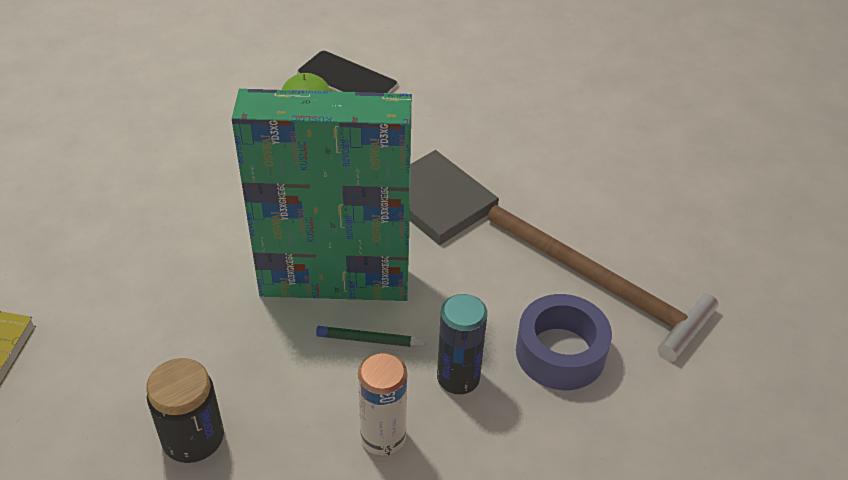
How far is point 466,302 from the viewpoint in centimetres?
109.4

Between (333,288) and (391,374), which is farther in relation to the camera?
(333,288)

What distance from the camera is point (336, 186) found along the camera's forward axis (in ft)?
3.663

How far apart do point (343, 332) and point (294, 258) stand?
4.38 inches

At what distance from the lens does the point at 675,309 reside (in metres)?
1.236

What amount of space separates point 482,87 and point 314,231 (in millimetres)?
524

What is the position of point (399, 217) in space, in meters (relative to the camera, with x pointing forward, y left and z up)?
(1.152, 0.029, 0.027)

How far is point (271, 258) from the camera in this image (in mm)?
1210

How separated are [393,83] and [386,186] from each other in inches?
19.35

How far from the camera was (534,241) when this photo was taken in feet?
4.332

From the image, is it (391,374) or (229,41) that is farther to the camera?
(229,41)

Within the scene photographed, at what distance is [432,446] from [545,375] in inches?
6.41

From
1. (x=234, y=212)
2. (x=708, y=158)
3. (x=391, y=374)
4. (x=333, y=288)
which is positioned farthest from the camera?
(x=708, y=158)

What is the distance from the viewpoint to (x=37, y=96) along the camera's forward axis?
60.48 inches

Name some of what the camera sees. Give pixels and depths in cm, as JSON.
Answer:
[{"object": "jar", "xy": [185, 410], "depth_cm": 102.2}, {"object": "marker", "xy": [368, 336], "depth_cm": 121.0}]

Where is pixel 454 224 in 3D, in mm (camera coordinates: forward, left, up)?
(1334, -42, 21)

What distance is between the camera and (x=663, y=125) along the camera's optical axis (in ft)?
5.000

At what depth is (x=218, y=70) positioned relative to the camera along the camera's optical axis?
1.593 meters
